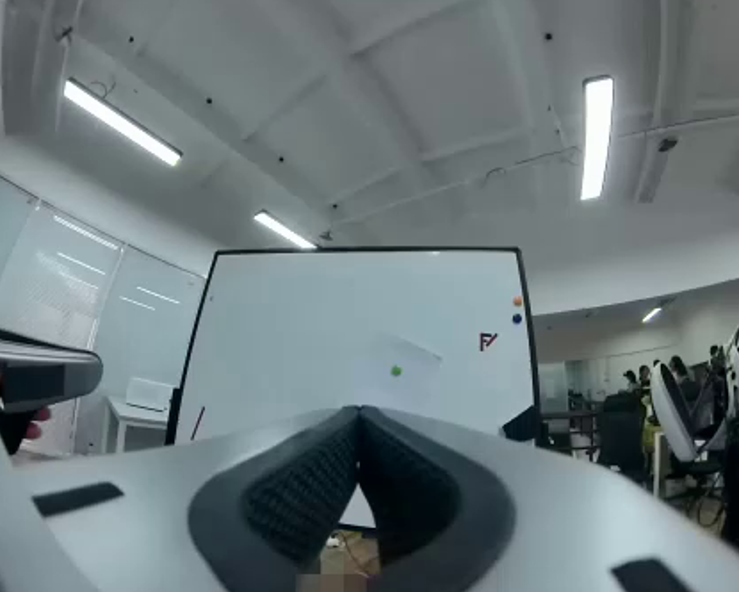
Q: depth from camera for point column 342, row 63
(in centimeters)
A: 203.7cm
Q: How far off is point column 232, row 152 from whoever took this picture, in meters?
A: 2.924m
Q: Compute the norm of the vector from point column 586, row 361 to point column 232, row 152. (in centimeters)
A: 619.0cm
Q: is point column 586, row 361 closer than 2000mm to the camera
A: no
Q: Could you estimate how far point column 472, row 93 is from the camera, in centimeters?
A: 231.3cm
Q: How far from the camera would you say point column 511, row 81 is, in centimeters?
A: 207.5cm
